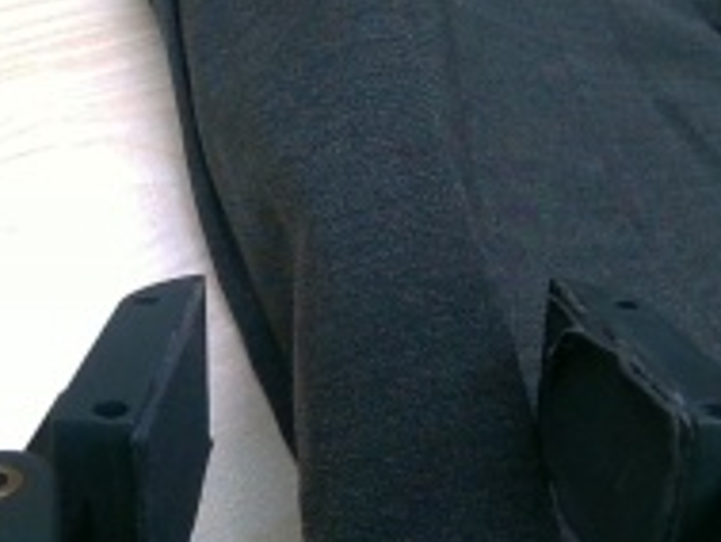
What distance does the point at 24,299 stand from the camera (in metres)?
0.153

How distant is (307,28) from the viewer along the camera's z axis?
0.498ft

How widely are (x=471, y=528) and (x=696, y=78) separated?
15.1 centimetres

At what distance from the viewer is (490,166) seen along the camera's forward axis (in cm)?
17.2

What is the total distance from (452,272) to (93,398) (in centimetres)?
5.1

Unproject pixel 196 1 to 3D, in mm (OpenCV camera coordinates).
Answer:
(-35, -56, 175)

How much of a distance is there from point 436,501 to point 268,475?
5.5cm

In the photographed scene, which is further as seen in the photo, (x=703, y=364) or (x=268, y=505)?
(x=268, y=505)

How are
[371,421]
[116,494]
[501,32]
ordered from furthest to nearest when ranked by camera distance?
[501,32] → [371,421] → [116,494]

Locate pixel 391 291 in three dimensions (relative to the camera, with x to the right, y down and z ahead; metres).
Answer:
(0.004, 0.003, 0.106)

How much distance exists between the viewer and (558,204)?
172mm

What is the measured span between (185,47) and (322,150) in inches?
2.56

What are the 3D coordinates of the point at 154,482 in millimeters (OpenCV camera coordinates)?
(-19, 20, 76)

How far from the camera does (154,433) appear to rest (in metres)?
0.075

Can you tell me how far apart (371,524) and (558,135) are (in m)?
0.116

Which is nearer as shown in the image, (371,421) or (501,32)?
(371,421)

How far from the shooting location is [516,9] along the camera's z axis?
7.92 inches

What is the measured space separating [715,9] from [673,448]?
0.183 metres

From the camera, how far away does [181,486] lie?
8.6 cm

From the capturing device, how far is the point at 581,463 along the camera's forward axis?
90 millimetres

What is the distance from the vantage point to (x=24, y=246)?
6.29 inches

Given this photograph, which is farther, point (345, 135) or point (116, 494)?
point (345, 135)

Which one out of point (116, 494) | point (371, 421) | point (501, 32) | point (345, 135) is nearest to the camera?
point (116, 494)
